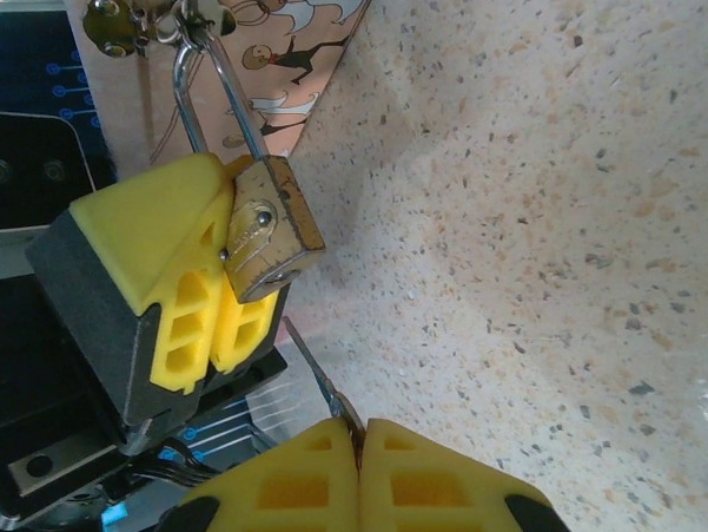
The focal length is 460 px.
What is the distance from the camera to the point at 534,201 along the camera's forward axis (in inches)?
4.30

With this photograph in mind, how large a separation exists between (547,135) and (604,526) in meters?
0.098

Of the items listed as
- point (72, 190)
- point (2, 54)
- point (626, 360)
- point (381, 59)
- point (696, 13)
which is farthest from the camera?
point (2, 54)

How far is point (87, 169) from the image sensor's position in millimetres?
180

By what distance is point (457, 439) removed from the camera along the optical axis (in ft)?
0.547

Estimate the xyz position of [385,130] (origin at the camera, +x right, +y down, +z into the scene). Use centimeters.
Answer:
(1.1, -4.6, 15.9)

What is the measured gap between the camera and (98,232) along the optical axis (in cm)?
10.8

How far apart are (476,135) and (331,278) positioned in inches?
5.23

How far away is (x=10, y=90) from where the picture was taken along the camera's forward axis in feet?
2.228

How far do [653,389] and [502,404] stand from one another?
51mm

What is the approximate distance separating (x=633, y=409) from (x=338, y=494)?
7.2cm

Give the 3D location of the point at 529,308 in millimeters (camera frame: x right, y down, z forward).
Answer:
(46, 11, 119)

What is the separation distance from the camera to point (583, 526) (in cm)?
12.0

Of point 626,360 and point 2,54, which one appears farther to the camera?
point 2,54

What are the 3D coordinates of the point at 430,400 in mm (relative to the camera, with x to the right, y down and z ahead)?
(30, 52, 178)

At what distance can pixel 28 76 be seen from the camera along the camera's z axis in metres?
0.692

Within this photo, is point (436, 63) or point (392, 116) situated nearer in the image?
point (436, 63)

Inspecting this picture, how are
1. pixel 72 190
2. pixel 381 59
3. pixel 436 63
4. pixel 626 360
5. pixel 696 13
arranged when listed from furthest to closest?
pixel 72 190 > pixel 381 59 > pixel 436 63 > pixel 626 360 > pixel 696 13

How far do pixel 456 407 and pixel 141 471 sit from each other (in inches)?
4.70

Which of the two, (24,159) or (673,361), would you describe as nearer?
(673,361)

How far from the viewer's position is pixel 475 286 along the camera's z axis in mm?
137

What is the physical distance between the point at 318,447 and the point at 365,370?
0.499ft

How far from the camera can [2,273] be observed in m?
0.160
